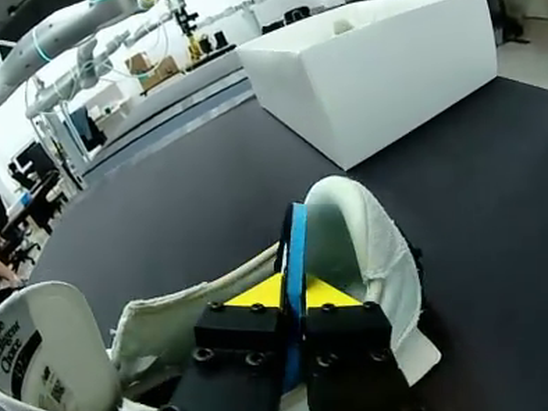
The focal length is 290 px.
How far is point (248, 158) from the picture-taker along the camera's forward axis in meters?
0.44

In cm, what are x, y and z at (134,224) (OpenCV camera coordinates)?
(-23.0, 3.6, 44.3)

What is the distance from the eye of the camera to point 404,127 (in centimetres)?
30.6

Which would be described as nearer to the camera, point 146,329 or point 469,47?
point 146,329

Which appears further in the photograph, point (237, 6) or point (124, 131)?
point (237, 6)

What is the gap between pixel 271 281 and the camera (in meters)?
0.11

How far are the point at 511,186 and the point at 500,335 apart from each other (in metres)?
0.14

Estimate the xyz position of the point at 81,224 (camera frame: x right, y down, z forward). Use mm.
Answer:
(-450, 58, 577)

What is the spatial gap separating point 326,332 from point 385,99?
0.27 m

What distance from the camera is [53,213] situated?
3.54 metres

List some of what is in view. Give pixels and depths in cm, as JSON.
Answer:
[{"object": "thin insole", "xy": [352, 220], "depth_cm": 9.5}]

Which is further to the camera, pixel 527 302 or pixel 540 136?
pixel 540 136

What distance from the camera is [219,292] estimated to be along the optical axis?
0.14m

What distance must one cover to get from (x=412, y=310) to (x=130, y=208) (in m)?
0.51

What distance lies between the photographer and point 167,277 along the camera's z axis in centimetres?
30.6

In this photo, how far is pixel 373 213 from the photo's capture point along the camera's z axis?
9.4 cm

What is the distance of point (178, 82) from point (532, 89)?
2.14 meters

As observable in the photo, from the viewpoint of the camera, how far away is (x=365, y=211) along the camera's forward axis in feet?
0.31
